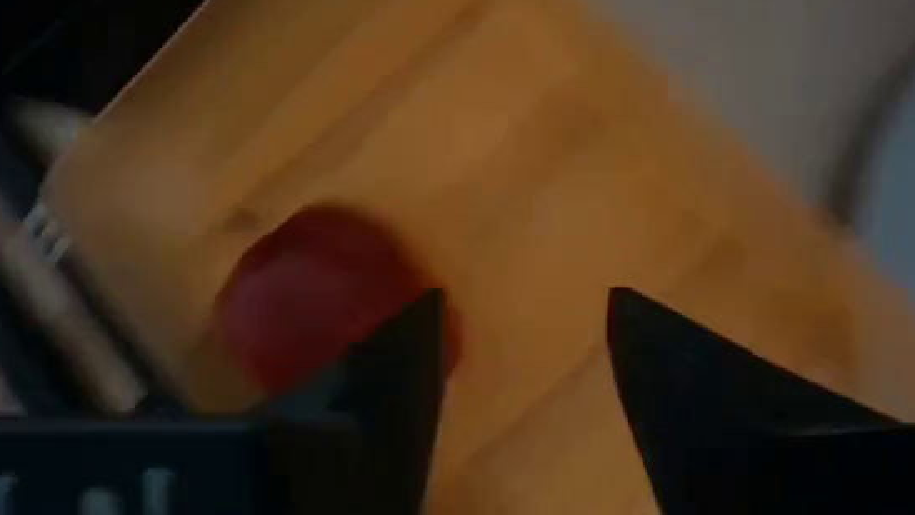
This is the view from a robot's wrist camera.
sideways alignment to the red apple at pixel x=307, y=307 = 7.1 centimetres to the left
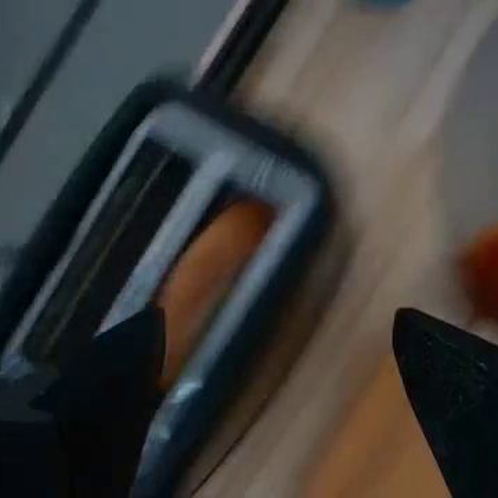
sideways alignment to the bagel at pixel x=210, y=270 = 2.6 centimetres to the left
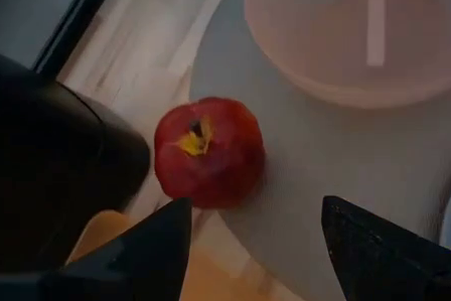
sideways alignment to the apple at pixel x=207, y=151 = 2.4 centimetres to the left
